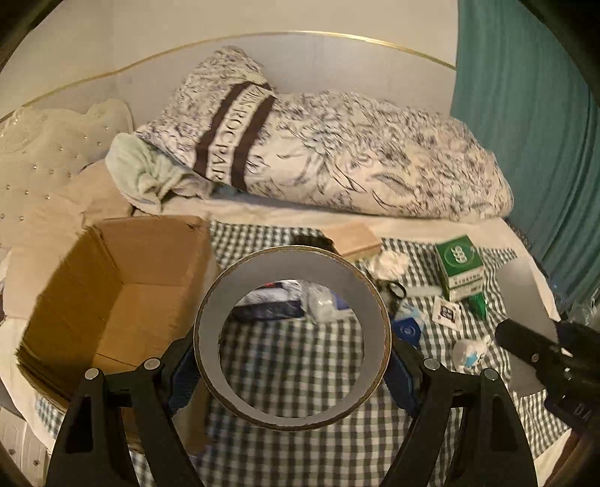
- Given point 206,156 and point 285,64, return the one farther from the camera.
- Point 285,64
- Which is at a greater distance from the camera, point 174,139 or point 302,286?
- Point 174,139
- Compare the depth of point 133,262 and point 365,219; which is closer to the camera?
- Point 133,262
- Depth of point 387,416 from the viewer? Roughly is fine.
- ~0.23 m
